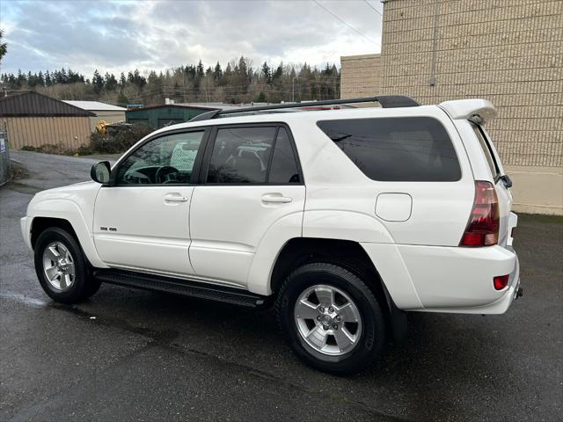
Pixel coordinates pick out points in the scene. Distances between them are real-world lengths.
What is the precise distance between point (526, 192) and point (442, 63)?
10.2 feet

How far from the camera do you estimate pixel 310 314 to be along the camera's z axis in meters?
3.29

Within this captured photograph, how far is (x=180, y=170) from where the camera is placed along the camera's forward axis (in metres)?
3.88

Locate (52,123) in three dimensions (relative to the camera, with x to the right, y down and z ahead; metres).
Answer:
(-20.11, -7.68, 38.59)

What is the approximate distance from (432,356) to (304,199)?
167 cm

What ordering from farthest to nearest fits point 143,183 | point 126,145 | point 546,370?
point 126,145 > point 143,183 > point 546,370

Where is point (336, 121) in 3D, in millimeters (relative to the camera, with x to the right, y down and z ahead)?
(401, -651, 3207)

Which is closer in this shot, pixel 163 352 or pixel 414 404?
pixel 414 404

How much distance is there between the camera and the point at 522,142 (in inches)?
340

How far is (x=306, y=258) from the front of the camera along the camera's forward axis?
11.0 ft

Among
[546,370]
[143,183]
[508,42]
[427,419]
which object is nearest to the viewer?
[427,419]

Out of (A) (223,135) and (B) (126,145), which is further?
(B) (126,145)

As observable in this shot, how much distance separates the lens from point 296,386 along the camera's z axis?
10.2 ft

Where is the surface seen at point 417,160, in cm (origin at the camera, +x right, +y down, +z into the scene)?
(90, -33, 291)

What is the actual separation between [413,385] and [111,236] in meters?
2.90

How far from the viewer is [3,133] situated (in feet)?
43.3

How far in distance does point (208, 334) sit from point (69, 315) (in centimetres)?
150

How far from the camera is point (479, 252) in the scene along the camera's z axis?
8.84 feet

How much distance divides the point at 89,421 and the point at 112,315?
5.58ft

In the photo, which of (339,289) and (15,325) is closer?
(339,289)

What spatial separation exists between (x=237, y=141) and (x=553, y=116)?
7330 mm

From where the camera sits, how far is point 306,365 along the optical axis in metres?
3.35

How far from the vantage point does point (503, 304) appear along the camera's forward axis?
9.28 ft
